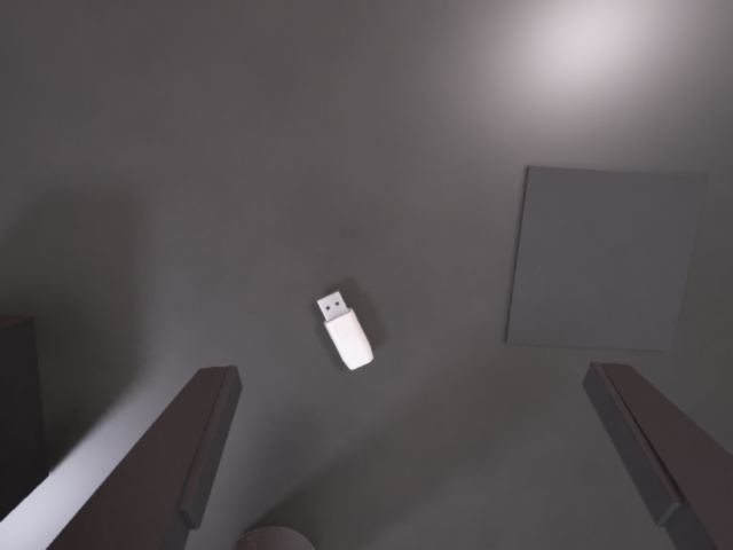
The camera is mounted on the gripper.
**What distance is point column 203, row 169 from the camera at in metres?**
roughly 0.208 m

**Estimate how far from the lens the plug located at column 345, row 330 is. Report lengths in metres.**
roughly 0.216 m

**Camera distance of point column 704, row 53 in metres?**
roughly 0.208 m

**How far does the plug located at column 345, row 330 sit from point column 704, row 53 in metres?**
roughly 0.223 m

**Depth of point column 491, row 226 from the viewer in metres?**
roughly 0.220 m

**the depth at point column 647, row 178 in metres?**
roughly 0.216 m

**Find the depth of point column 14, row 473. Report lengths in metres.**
roughly 0.208 m

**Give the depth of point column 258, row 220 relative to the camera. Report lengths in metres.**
roughly 0.214 m

